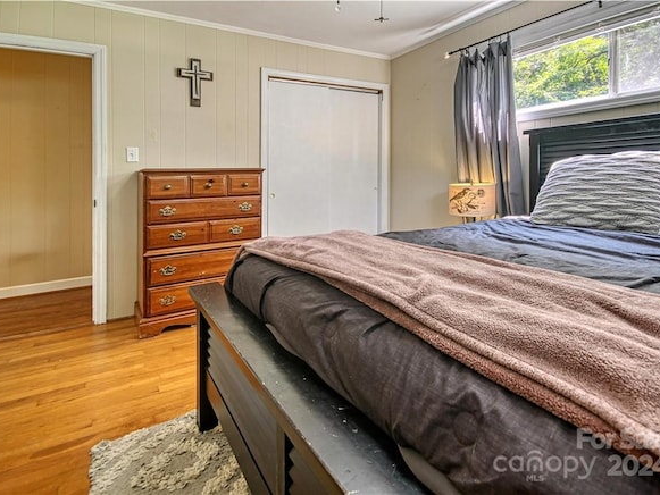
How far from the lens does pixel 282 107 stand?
12.7 ft

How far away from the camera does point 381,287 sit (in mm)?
928

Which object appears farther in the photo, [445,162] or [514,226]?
[445,162]

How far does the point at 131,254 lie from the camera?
333 cm

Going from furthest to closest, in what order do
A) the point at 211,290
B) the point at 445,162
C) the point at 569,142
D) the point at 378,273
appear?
the point at 445,162 > the point at 569,142 > the point at 211,290 > the point at 378,273

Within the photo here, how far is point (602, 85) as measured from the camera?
8.56 feet

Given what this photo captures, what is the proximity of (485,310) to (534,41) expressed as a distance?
2.89 metres

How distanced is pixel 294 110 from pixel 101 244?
201 centimetres

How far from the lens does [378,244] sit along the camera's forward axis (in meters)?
1.50

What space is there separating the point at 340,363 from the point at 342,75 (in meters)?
3.78

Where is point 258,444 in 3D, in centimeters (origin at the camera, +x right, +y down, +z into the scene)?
(-19, 54, 116)

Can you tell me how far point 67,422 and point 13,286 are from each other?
2.69 meters

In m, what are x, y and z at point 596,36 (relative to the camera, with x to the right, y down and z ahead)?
(1.67, -1.32, 2.66)

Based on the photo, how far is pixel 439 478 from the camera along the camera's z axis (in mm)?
611

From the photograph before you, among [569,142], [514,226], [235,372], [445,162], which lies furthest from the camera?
[445,162]

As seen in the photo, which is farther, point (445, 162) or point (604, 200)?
point (445, 162)

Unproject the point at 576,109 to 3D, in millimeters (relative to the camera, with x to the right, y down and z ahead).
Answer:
(1553, -869, 2678)

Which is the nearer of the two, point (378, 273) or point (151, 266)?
point (378, 273)

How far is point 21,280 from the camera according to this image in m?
3.97

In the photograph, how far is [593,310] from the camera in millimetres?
767

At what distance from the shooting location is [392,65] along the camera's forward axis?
14.2 feet

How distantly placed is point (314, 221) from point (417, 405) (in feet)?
11.6

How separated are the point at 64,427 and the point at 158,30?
2.82 metres
